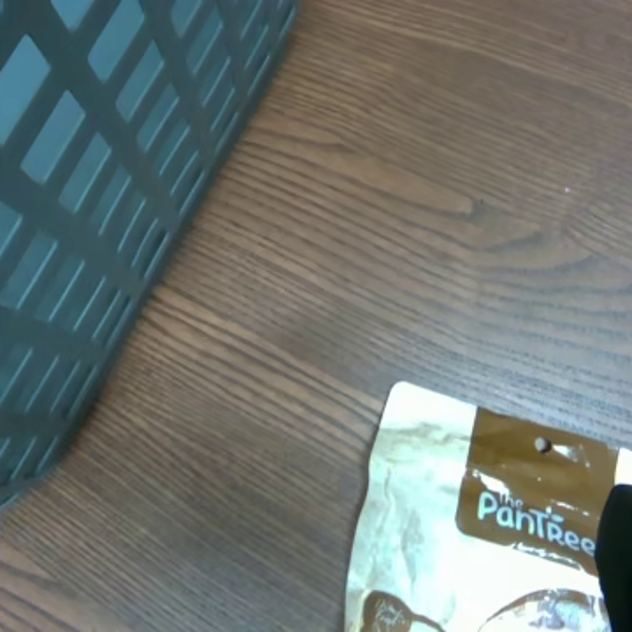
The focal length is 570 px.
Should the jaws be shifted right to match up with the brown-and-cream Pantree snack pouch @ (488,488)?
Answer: Yes
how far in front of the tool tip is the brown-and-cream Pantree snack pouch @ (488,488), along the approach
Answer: Approximately 131 millimetres
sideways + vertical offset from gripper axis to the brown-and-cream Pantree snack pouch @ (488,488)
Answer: Right 94 millimetres, down 115 millimetres
